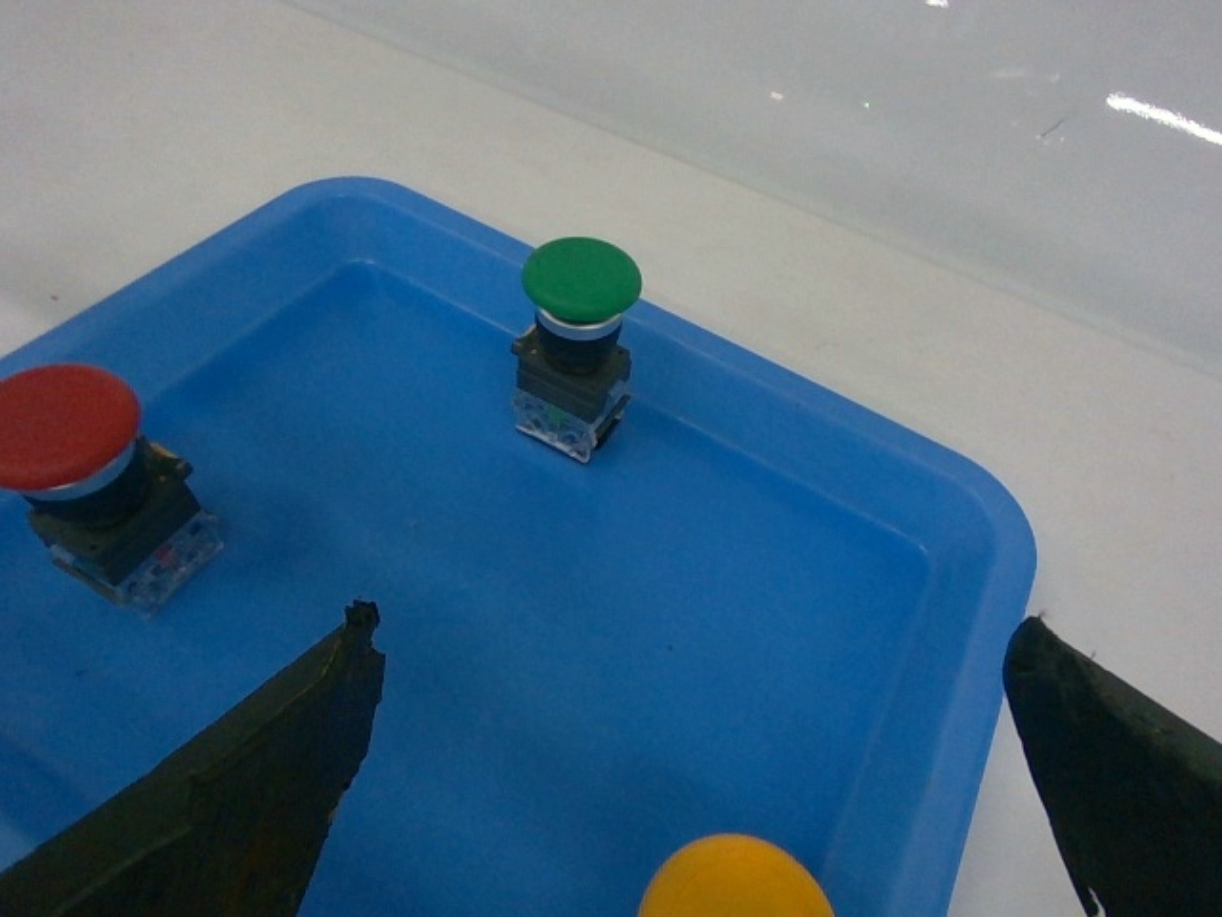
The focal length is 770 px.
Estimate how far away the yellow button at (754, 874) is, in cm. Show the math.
Physical span ~ 3.0 cm
Opposite edges: (655, 874), (812, 874)
Apparent span = 812 - 655 = 157 px
Distance from the camera = focal length * physical span / apparent span = 770 * 3.0 / 157 = 14.7 cm
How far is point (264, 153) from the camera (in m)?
0.40
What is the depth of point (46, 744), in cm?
21.1
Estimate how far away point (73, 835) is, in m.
0.06
